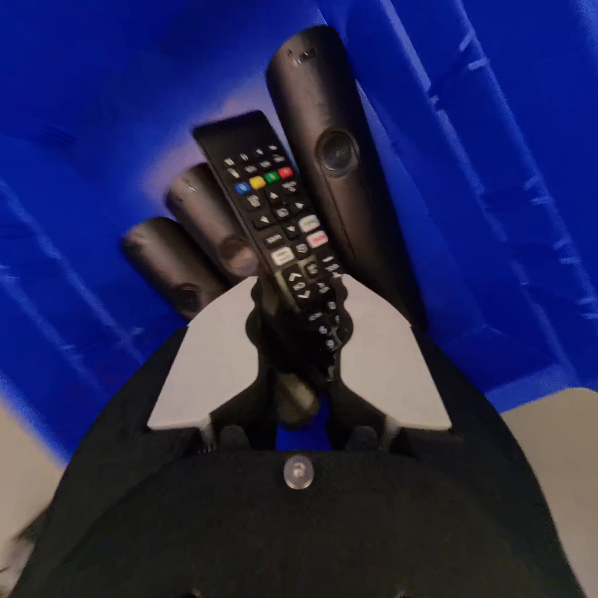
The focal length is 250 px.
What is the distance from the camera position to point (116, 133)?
0.168m

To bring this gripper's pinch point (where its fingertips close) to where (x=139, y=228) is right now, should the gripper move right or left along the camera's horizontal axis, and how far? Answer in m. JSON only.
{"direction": "left", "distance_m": 0.102}

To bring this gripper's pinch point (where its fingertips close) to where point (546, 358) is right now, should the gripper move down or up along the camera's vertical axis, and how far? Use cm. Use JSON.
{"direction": "down", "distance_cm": 4.0}

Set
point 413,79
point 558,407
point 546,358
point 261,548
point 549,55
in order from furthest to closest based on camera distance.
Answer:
point 558,407
point 546,358
point 413,79
point 549,55
point 261,548

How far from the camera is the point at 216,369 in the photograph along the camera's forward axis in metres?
0.075

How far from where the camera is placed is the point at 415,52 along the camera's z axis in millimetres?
95

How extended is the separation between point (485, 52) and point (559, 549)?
119 millimetres

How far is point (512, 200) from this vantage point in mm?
94

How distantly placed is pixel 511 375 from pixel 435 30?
15.2cm

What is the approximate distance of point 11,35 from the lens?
11.6 centimetres

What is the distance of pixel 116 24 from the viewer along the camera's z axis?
13.4 centimetres

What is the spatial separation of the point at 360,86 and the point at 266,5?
0.067 metres

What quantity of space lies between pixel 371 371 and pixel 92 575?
6.7 centimetres

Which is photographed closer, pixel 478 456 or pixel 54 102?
pixel 478 456

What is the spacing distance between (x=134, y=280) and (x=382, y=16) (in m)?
0.192

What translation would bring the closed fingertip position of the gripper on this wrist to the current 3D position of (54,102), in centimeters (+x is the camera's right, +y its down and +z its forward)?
(-14.6, -10.7, 0.7)

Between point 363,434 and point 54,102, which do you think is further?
point 54,102

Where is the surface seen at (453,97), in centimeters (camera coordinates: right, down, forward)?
(5.6, -7.3, 9.1)

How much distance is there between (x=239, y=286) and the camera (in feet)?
0.375

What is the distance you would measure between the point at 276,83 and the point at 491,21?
0.290ft

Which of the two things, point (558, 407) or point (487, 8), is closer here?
point (487, 8)

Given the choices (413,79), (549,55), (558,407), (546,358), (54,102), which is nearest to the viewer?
(549,55)

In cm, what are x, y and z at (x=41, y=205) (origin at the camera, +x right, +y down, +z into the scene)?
(-14.9, -5.4, 14.5)

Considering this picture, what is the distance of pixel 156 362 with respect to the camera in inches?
3.05

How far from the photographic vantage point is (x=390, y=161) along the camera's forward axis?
0.493 feet

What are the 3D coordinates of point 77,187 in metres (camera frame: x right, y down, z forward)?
(-0.152, -0.076, 0.171)

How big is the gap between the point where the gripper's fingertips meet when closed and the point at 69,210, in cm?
15.4
